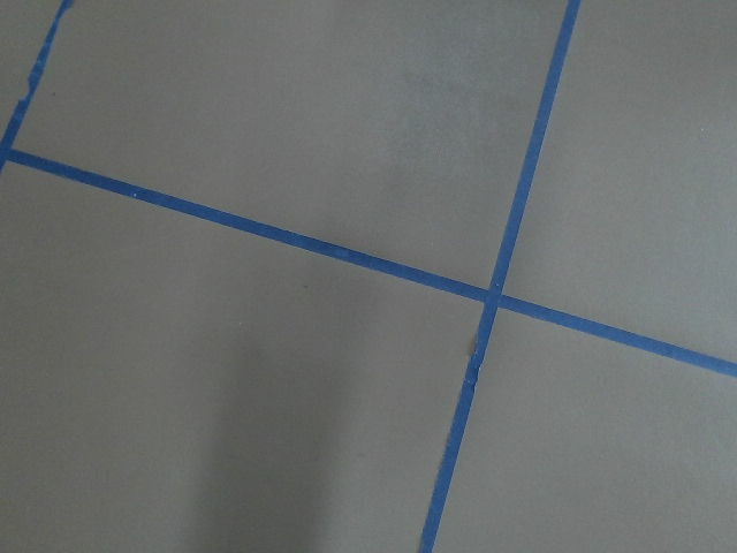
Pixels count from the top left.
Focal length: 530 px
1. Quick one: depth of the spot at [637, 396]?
I'd estimate 39.6 centimeters.
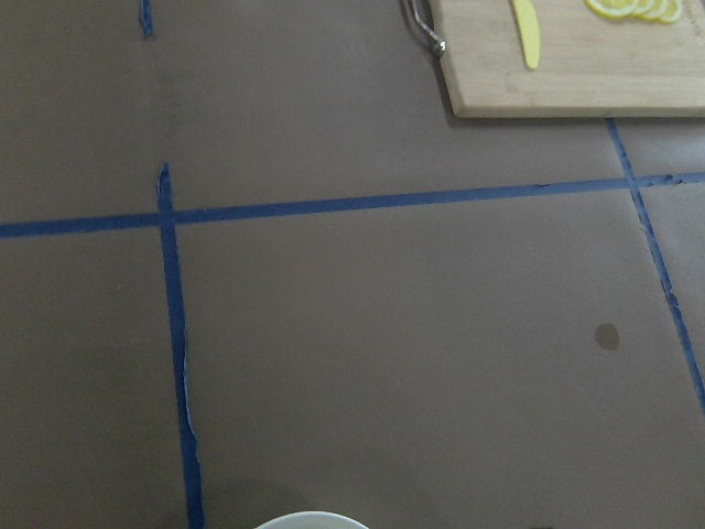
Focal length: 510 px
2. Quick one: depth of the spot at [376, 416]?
I'd estimate 34.6 centimeters.
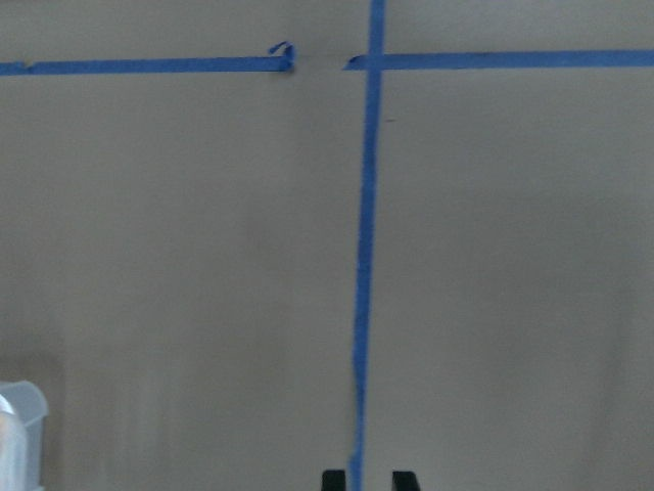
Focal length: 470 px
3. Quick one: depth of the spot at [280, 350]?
I'd estimate 31.5 centimeters.
